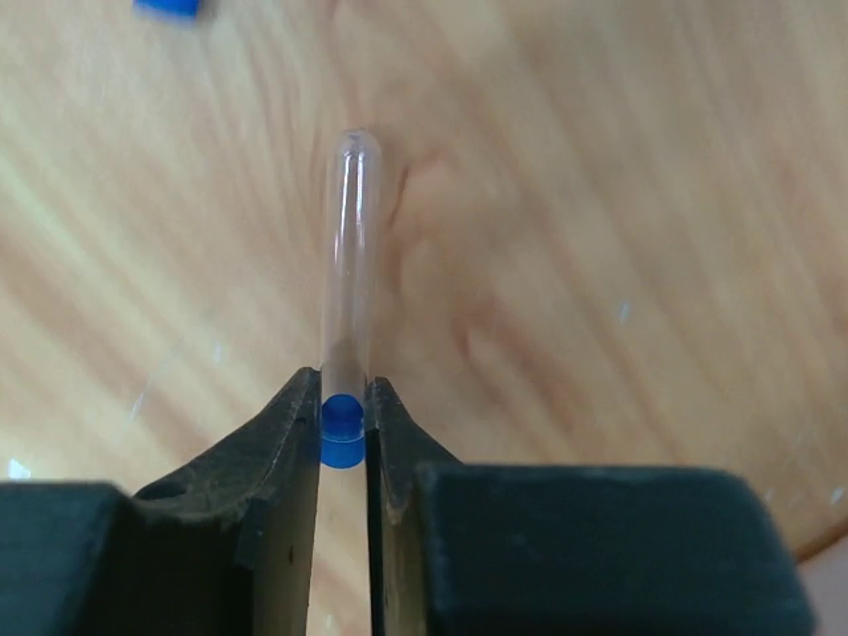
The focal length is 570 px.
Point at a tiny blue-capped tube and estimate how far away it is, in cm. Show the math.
Pixel: (357, 162)
Endpoints: (344, 467), (354, 130)
Size in pixels = sqrt((354 - 344)^2 + (467 - 130)^2) = 337 px
Physical size ≈ 8.3 cm
Distance = focal length * physical size / size in pixels = 570 * 8.3 / 337 = 14.0 cm
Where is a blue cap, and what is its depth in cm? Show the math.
Pixel: (341, 411)
Endpoints: (343, 394), (343, 468)
Size in pixels = 468 - 394 = 74 px
Physical size ≈ 2.0 cm
Distance = focal length * physical size / size in pixels = 570 * 2.0 / 74 = 15.4 cm
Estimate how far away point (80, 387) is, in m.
0.165
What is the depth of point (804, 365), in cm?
15.1
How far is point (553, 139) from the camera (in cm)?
13.1
